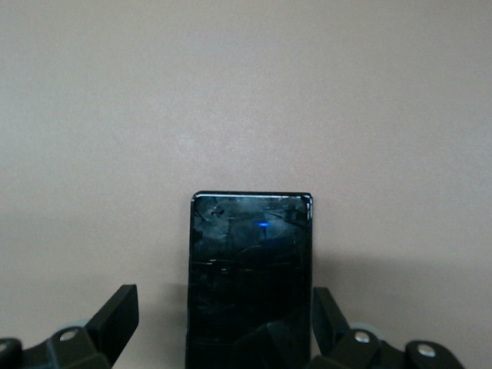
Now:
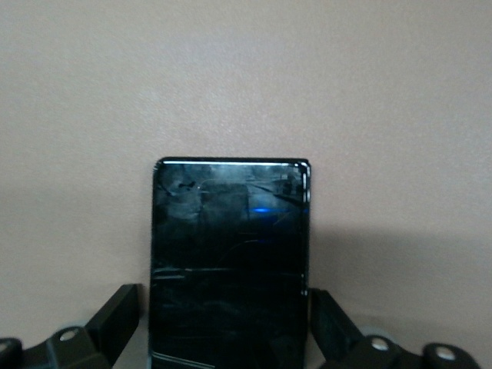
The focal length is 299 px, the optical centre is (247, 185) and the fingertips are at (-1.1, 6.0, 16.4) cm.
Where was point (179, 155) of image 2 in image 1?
[210, 189]
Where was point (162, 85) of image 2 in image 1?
[197, 134]
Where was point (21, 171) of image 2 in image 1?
[82, 201]
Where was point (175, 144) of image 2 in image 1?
[206, 180]
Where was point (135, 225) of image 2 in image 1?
[174, 244]
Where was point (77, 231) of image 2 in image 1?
[126, 249]
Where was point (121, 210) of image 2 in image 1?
[163, 231]
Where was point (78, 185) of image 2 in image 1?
[128, 212]
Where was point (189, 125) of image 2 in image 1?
[217, 165]
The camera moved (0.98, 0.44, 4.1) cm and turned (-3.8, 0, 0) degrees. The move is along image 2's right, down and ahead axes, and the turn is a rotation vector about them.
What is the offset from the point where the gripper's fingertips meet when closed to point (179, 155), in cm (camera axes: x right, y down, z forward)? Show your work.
In image 1: (210, 189)
Lens distortion: small
Corrected for the turn = (210, 189) rotated by (3.8, 0, 0) degrees = (210, 169)
Shift in x = 210 − 179 = 31 px
Pixels from centre = 210 − 247 = -37 px
Depth = (focal length × move right − pixels from centre × move ahead) ÷ shift = (299 × 0.98 − (-37) × 4.1) ÷ 31 = (293.02 − (-151.7)) ÷ 31 = 444.72 ÷ 31 = 14.3 cm
Right of the camera = (x − centre x) × depth ÷ focal length = (179 − 247) × 14.3 ÷ 299 = -3.3 cm
Down from the camera = (y − centre y) × depth ÷ focal length = (155 − 185) × 14.3 ÷ 299 = -1.4 cm
From the fingertips = (right, down, depth) − fingertips = (-3.3, -1.4, 14.3) − (-1.1, 6.0, 16.4) = (-2.2, -7.4, -2.1) cm
Between the fingers? no
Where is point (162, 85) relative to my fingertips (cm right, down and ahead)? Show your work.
In image 1: (197, 134)
Lens distortion: small
Corrected for the turn = (197, 134) rotated by (3.8, 0, 0) degrees = (196, 113)
Shift in x = 196 − 162 = 34 px
Pixels from centre = 196 − 247 = -51 px
Depth = (focal length × move right − pixels from centre × move ahead) ÷ shift = (299 × 0.98 − (-51) × 4.1) ÷ 34 = (293.02 − (-209.1)) ÷ 34 = 502.12 ÷ 34 = 14.8 cm
Right of the camera = (x − centre x) × depth ÷ focal length = (162 − 247) × 14.8 ÷ 299 = -4.2 cm
Down from the camera = (y − centre y) × depth ÷ focal length = (85 − 185) × 14.8 ÷ 299 = -4.9 cm
From the fingertips = (right, down, depth) − fingertips = (-4.2, -4.9, 14.8) − (-1.1, 6.0, 16.4) = (-3.1, -10.9, -1.6) cm
Between the fingers? no
